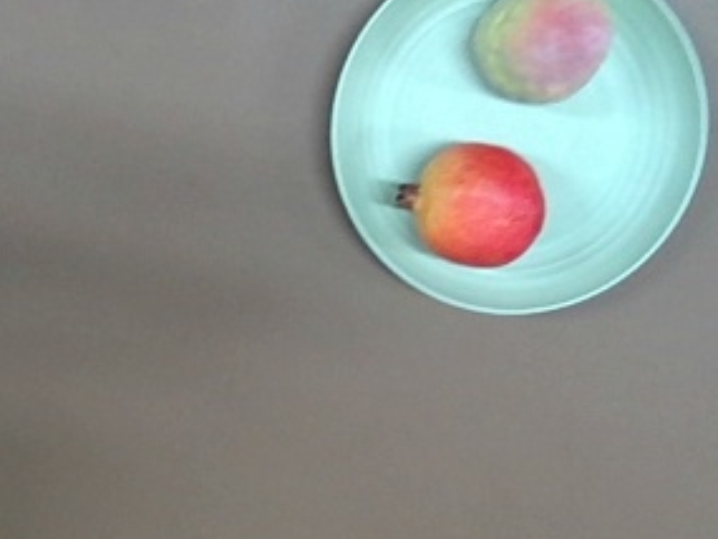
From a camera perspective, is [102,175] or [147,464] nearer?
[102,175]

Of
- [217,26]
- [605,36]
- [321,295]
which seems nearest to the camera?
[605,36]

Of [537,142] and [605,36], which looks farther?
[537,142]

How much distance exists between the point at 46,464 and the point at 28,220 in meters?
0.171

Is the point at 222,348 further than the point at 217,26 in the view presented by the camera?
Yes

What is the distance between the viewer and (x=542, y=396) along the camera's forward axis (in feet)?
2.139

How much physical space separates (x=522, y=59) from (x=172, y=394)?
0.315 metres

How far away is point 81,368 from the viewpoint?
0.651 metres

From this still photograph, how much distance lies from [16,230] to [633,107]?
1.316ft

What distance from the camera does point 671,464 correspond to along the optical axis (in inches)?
26.04

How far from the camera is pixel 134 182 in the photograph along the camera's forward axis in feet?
2.039

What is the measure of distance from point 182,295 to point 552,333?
0.798 feet

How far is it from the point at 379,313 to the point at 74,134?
22.7 centimetres

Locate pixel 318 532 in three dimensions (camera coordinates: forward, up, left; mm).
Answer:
(676, -181, 28)

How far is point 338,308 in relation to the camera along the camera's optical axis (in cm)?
64.0

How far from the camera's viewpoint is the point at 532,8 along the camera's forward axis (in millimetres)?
542

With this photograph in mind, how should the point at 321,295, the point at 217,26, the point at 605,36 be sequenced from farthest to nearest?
the point at 321,295, the point at 217,26, the point at 605,36

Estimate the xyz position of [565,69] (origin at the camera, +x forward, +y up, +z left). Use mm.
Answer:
(546, 112, -115)

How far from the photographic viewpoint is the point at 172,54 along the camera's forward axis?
603mm

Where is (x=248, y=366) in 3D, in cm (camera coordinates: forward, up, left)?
(64.9, -6.4, 7.4)

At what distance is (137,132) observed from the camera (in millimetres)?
614

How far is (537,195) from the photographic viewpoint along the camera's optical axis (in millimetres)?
572

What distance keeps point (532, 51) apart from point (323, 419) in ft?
0.908
